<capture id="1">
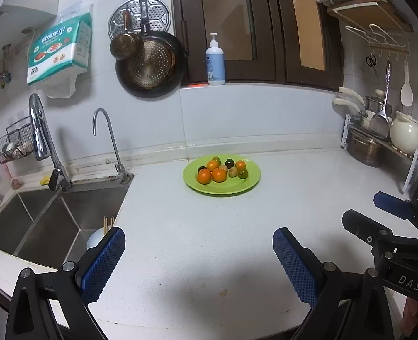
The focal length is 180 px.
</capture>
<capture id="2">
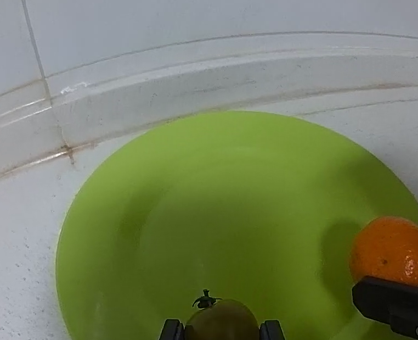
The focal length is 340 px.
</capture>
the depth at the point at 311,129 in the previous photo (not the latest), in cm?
65.2 cm
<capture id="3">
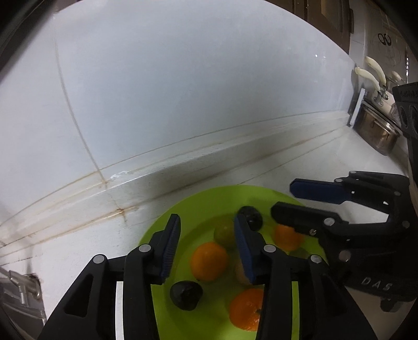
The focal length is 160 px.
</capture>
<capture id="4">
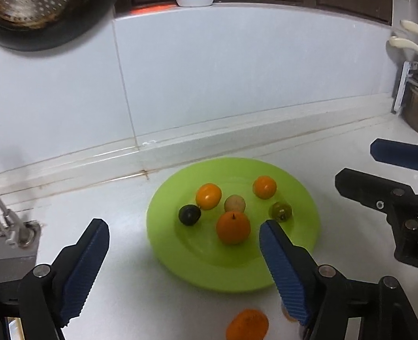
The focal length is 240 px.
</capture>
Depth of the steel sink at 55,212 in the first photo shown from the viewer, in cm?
46.7 cm
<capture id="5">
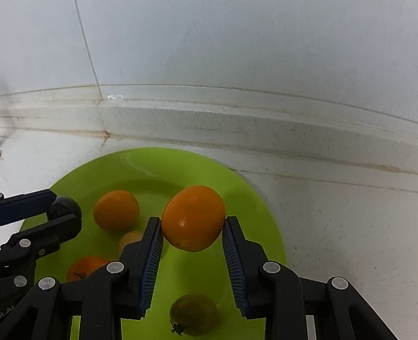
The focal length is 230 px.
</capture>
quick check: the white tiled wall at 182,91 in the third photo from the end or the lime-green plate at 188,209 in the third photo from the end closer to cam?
the white tiled wall
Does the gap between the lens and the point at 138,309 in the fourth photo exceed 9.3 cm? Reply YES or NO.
YES
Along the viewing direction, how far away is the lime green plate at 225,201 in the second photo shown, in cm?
20.8 cm
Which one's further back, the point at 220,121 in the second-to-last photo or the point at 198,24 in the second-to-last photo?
the point at 220,121 in the second-to-last photo
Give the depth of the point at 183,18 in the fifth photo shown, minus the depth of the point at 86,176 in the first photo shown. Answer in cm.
-42.2 cm
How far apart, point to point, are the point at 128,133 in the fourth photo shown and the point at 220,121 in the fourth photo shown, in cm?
15.5 cm
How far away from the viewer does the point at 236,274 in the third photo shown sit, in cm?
12.1 cm
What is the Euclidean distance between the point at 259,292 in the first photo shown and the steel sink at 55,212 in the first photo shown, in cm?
68.9 cm
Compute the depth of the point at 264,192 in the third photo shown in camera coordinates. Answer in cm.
18.3 cm
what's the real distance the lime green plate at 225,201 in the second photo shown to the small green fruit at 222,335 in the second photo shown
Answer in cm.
11.4 cm
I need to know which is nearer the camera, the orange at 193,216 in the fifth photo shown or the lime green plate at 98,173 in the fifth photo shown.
the orange
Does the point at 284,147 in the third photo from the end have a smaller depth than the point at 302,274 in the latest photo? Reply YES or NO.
NO
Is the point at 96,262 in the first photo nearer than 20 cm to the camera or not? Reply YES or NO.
YES
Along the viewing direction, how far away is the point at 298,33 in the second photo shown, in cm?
28.9 cm
